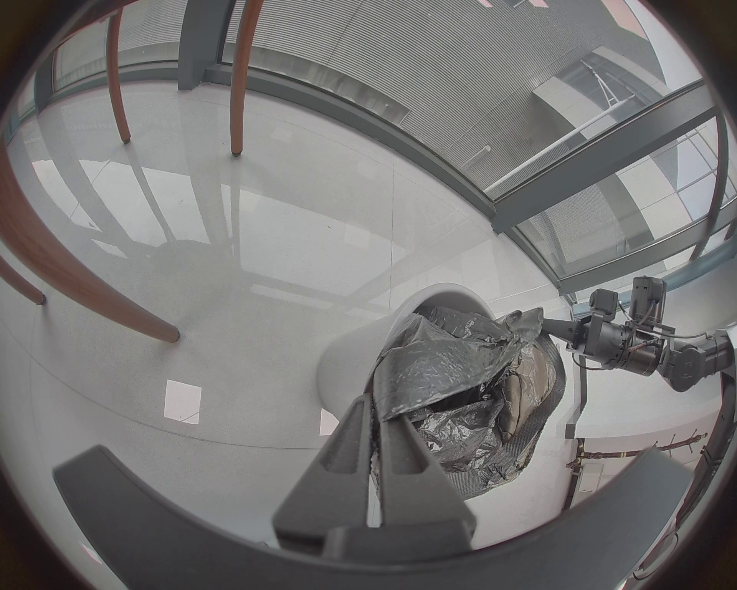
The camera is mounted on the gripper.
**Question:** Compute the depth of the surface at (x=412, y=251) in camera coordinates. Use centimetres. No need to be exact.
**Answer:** about 51 cm

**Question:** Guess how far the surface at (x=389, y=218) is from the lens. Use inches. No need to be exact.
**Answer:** about 20 in

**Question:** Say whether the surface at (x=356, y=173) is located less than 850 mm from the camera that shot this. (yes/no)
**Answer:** yes

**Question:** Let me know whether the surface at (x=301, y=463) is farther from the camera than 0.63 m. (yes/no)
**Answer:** no

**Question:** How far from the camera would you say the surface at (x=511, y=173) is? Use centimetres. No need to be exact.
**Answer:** about 65 cm

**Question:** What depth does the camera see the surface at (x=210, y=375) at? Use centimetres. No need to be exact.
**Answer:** about 24 cm

